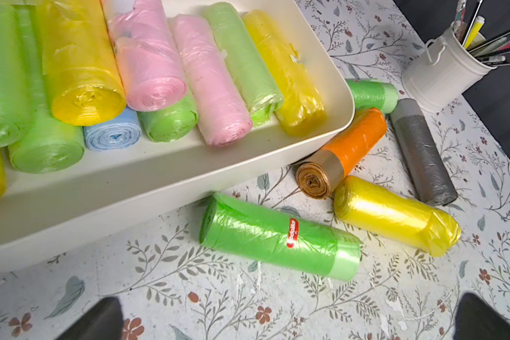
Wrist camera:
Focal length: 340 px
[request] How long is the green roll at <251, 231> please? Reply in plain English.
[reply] From one end to the other, the green roll at <251, 231> is roughly 14.7 cm.
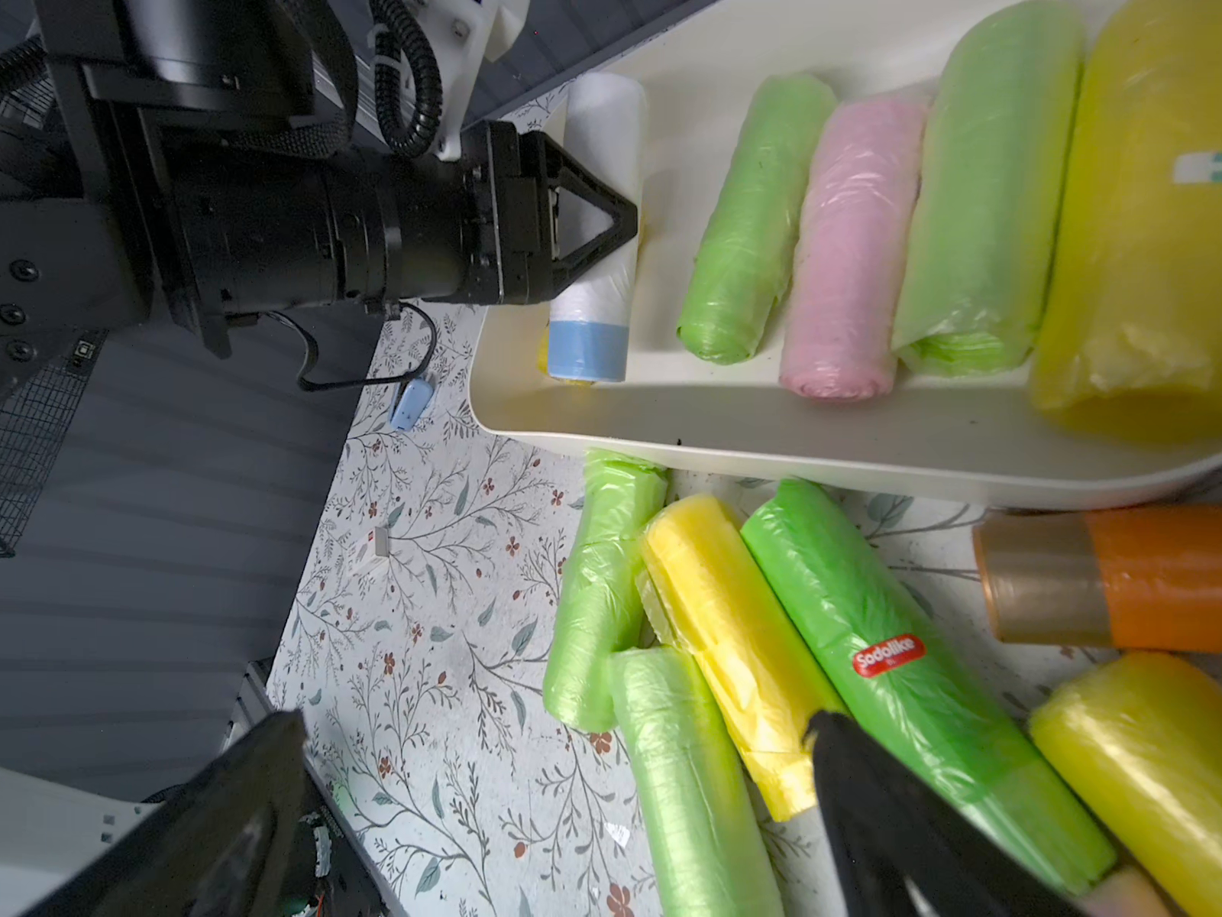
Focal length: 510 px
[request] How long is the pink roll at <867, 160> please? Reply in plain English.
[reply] From one end to the other, the pink roll at <867, 160> is roughly 13.9 cm.
